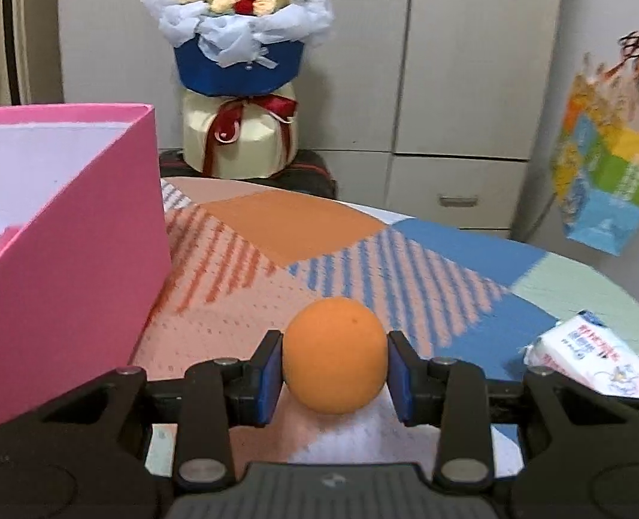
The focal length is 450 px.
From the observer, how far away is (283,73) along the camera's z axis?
608mm

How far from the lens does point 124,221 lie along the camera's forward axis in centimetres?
20.1

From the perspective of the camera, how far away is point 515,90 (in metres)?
0.855

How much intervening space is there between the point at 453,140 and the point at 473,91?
11.9 centimetres

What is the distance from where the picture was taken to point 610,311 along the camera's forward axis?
294mm

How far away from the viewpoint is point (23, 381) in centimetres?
11.9

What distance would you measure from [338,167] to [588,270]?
2.124ft

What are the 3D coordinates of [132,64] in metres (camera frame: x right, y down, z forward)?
(-0.369, -0.376, 0.759)

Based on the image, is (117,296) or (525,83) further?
(525,83)

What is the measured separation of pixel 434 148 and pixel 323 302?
851mm

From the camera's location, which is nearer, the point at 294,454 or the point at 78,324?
the point at 78,324

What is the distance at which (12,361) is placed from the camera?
0.373 ft

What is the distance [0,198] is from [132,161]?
144mm

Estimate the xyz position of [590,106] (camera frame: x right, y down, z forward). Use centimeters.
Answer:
(42.8, -23.7, 58.2)

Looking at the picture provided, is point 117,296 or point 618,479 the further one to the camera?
point 117,296

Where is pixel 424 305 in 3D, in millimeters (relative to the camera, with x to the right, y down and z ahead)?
(66, 30, 278)

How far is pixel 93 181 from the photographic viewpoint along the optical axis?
0.536 ft

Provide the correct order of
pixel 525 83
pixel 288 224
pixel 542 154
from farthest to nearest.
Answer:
pixel 542 154 > pixel 525 83 > pixel 288 224

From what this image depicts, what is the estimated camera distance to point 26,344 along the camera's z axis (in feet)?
0.399

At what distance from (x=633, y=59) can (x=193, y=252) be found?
0.678 meters

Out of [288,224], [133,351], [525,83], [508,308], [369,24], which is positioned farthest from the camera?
[525,83]

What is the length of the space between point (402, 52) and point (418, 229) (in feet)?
1.880

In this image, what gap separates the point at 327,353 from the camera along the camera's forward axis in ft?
0.453
